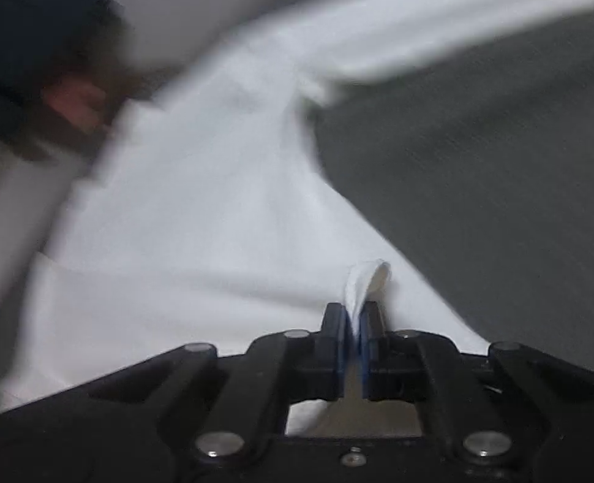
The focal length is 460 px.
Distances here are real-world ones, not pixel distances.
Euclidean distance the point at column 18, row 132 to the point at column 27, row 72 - 8 inches.
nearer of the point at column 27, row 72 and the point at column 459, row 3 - The point at column 459, row 3.
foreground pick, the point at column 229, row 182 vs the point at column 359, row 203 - The point at column 359, row 203.
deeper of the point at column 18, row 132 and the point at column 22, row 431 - The point at column 18, row 132.
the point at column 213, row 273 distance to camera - 10 inches.
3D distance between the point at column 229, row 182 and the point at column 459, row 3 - 8 inches.
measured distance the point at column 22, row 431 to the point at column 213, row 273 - 8 inches.
